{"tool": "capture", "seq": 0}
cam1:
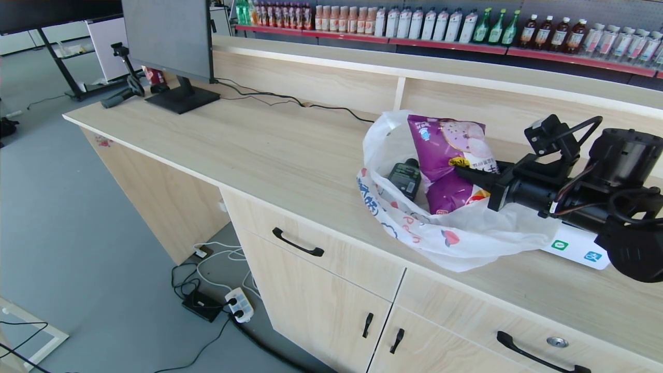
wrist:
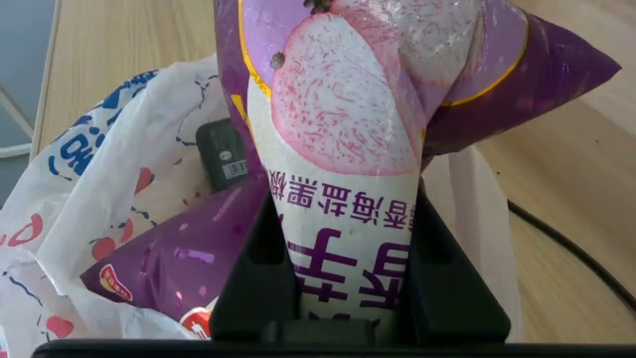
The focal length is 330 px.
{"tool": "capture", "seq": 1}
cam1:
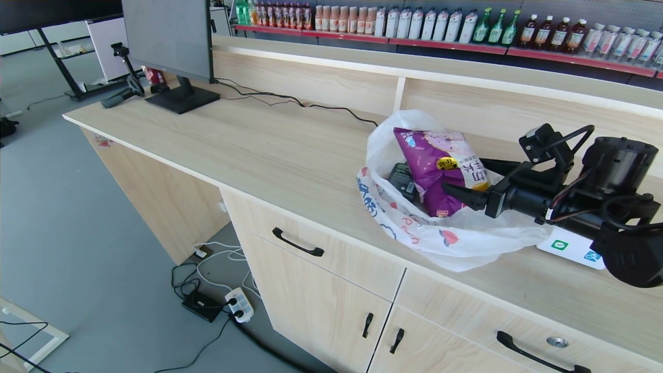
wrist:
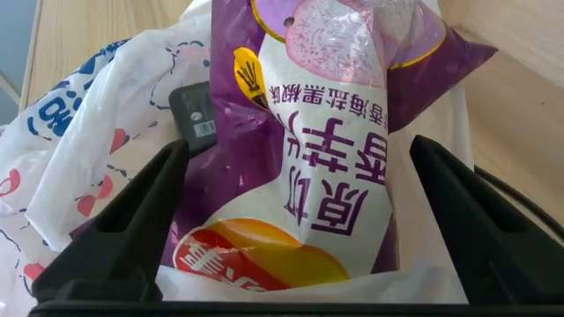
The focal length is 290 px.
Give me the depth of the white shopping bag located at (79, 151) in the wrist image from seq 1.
about 5.6 in

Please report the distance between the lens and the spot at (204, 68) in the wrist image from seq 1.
about 7.9 in

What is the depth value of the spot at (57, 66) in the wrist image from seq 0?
about 12.2 in

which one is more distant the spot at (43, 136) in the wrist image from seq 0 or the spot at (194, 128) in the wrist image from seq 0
the spot at (43, 136) in the wrist image from seq 0

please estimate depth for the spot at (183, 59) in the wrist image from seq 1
about 7.6 in

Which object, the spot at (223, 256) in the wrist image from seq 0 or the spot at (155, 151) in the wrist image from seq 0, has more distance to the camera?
the spot at (155, 151) in the wrist image from seq 0

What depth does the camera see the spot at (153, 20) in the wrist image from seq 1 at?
about 13.0 in

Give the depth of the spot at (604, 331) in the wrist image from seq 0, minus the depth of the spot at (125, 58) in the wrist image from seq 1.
1.2 in

